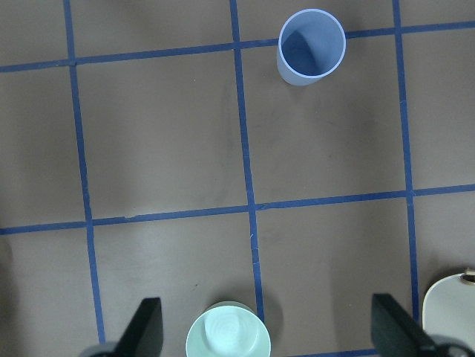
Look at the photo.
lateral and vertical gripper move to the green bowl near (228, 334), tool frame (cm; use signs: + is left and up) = (2.8, -21.8)
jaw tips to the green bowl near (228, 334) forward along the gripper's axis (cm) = 34.3
